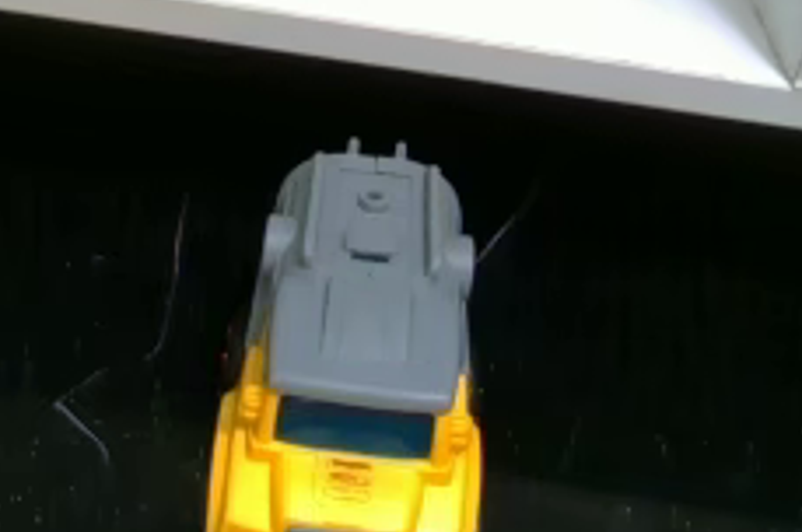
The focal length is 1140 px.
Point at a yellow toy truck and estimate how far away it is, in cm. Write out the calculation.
Pixel: (344, 453)
Edge pixels: (239, 374), (466, 400)
Size in the image = √((466 - 239)² + (400 - 374)²) = 228 px
Physical size ≈ 5.0 cm
Depth = focal length × physical size / size in the image = 1140 × 5.0 / 228 = 25.0 cm
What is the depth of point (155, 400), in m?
0.30
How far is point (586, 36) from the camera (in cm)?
30.7
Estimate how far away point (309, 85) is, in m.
0.45
